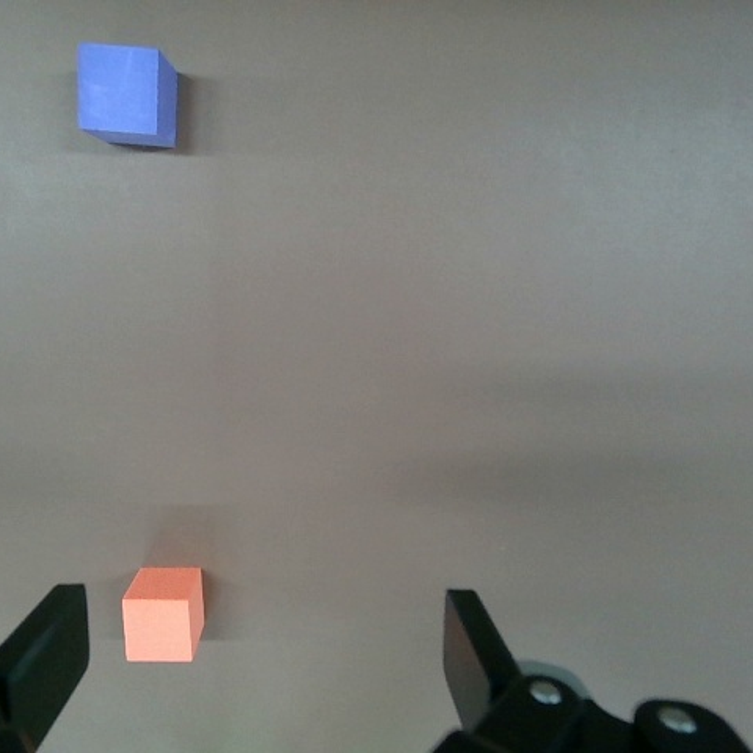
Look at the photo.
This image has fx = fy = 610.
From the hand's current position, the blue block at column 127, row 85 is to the left.
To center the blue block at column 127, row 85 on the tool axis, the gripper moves 122 millimeters left and 243 millimeters up.
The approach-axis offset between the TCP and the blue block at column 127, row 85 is 314 millimeters.
